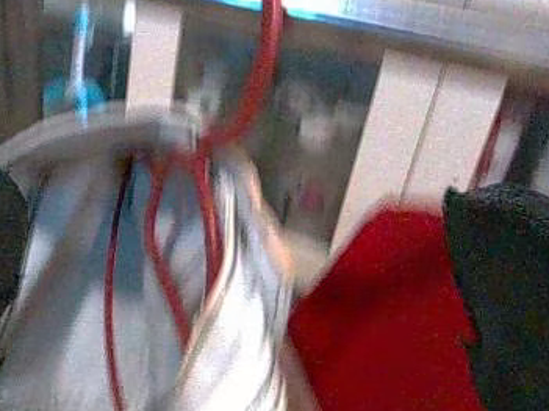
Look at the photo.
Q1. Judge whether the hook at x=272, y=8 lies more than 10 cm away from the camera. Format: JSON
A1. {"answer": true}

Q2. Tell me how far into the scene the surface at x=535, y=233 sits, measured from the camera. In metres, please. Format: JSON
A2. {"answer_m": 0.083}

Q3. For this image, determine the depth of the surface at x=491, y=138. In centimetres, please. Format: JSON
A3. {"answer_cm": 78.5}

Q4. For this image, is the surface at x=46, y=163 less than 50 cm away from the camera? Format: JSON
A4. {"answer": true}

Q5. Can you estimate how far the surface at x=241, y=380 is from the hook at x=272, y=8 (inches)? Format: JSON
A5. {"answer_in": 3.9}

